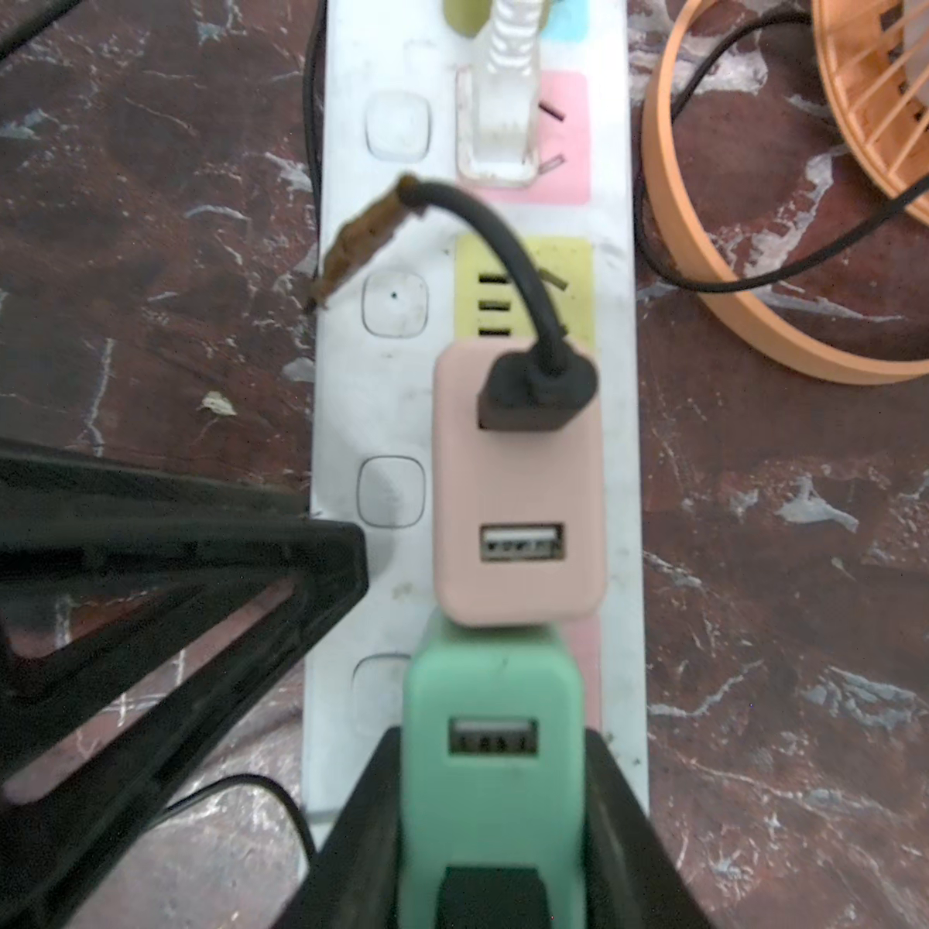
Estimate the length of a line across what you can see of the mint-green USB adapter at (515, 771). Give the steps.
True span ≈ 2.5 cm
Edge pixels: (401, 771), (584, 771)
Span in pixels = 584 − 401 = 183 px
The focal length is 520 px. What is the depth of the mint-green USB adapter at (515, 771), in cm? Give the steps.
Depth = focal length × true span ÷ span in pixels = 520 × 2.5 ÷ 183 = 7.1 cm
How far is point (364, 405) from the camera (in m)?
0.12
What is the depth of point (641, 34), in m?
0.17
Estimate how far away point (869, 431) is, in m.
0.17
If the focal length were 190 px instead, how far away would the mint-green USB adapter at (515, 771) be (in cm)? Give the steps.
Depth = focal length × true span ÷ span in pixels = 190 × 2.5 ÷ 183 = 2.6 cm
